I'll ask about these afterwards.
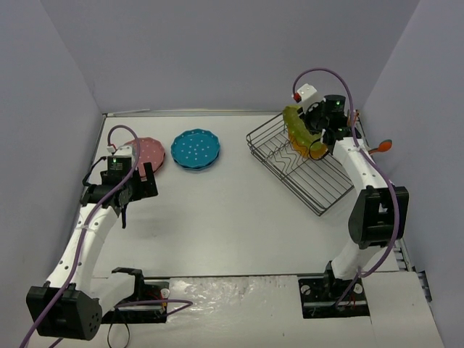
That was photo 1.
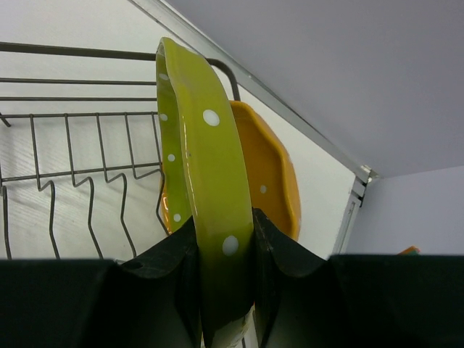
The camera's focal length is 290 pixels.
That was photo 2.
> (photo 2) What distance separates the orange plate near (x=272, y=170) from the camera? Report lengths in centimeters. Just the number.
20.2
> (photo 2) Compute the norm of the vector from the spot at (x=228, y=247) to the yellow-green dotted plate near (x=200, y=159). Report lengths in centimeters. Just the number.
3.4
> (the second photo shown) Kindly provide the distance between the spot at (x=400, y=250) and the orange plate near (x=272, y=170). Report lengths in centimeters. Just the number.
34.6
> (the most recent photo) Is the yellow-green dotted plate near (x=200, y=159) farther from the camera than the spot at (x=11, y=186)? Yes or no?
No.
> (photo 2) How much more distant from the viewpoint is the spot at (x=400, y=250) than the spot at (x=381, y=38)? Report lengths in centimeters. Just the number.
12.2
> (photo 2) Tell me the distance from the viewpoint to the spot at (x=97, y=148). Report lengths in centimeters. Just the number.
32.2
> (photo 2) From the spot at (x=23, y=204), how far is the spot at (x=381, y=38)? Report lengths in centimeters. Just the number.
41.4
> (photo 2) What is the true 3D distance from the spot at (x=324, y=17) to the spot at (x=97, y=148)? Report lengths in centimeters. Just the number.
29.5
